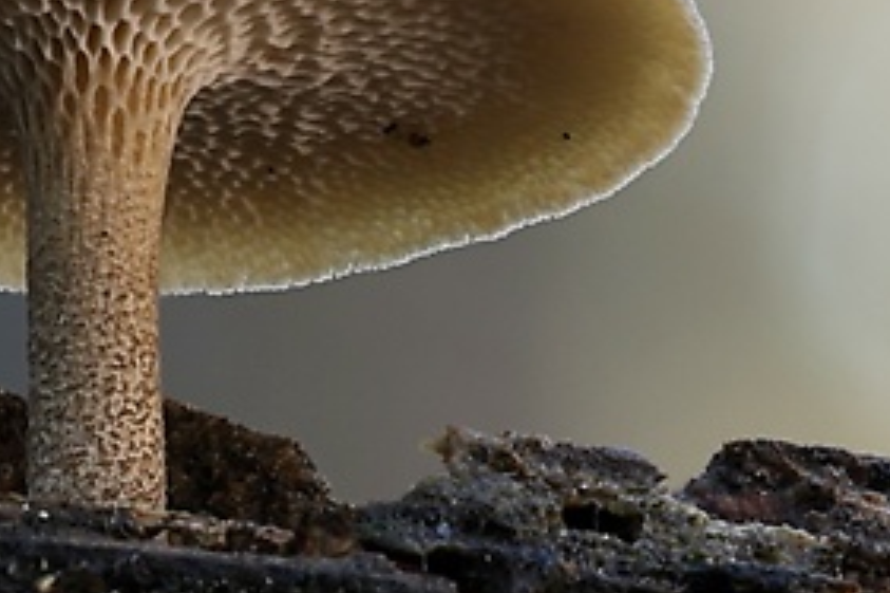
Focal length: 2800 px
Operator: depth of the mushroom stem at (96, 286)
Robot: 12 cm
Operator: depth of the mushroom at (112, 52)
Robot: 12 cm
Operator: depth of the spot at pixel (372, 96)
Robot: 13 cm
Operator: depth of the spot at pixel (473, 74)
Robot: 13 cm
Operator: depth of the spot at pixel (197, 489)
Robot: 12 cm
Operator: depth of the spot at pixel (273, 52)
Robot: 12 cm
